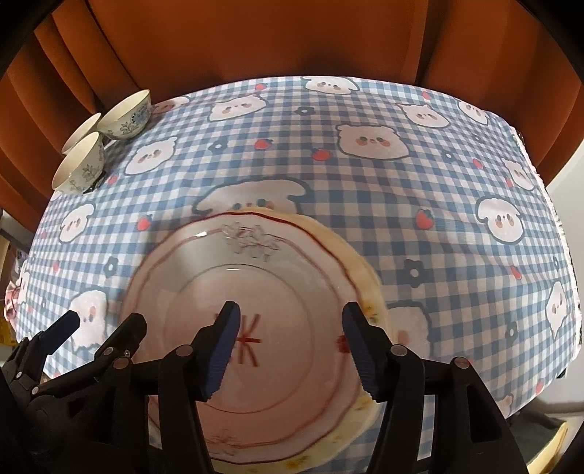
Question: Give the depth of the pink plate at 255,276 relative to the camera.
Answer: Around 16.2 centimeters.

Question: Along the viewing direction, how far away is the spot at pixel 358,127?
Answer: Around 27.4 centimeters.

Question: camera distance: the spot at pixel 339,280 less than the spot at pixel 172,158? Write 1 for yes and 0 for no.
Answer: 1

